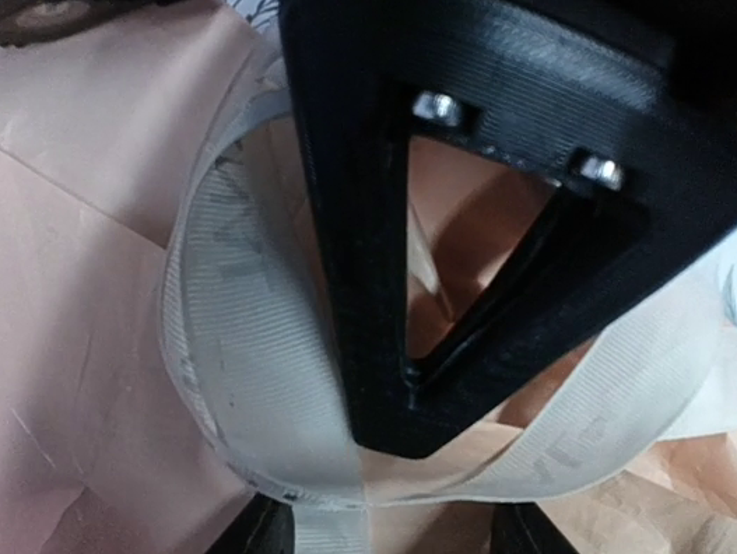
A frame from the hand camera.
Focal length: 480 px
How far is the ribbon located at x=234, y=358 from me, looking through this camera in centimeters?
9 centimeters

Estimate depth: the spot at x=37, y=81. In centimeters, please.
8 centimeters

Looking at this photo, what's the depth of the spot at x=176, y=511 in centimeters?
9 centimeters

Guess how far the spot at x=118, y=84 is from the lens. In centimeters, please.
9 centimeters

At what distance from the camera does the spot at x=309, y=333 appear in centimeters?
9 centimeters

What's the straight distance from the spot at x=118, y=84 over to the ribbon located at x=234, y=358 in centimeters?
6 centimeters

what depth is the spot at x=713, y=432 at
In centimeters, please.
8 centimeters

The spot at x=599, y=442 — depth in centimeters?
8 centimeters

